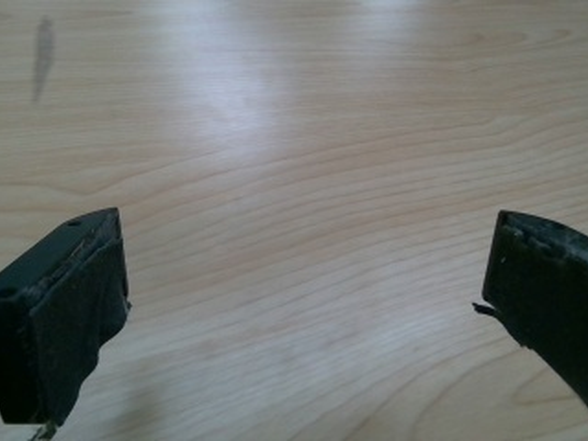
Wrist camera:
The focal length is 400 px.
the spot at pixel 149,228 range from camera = 14.9 centimeters
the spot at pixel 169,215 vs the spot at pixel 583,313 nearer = the spot at pixel 583,313
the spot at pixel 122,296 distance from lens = 8.8 centimeters
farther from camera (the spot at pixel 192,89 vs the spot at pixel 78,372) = the spot at pixel 192,89
